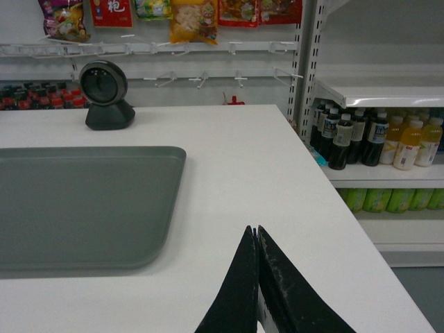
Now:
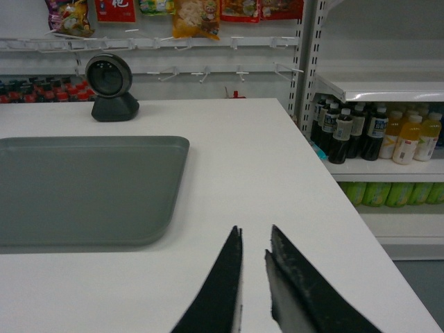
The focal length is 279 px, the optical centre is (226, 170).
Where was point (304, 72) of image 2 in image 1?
[303, 77]
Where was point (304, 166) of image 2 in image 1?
[305, 177]
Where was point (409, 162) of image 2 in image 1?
[410, 168]
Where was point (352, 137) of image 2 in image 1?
[352, 142]
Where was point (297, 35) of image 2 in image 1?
[296, 40]
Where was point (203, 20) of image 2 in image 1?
[201, 25]
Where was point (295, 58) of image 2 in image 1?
[294, 63]
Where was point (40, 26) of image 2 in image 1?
[35, 31]
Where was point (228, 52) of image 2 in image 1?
[226, 57]
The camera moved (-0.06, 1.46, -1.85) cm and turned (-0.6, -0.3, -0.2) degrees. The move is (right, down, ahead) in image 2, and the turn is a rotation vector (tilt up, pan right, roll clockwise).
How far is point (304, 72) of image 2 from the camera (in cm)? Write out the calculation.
Same point in image 1: (303, 77)
Lens distortion: small
Corrected for the turn = (303, 77) rotated by (0.6, 0.3, 0.2) degrees = (305, 74)
Shift in y = 74 − 72 = 2 px, too small to triangulate
Estimated depth ≈ 120.0 cm
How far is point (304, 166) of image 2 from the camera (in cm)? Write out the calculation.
Same point in image 1: (305, 177)
Lens distortion: small
Corrected for the turn = (305, 177) rotated by (0.6, 0.3, 0.2) degrees = (307, 174)
Shift in y = 174 − 166 = 8 px, too small to triangulate
Estimated depth ≈ 44.3 cm
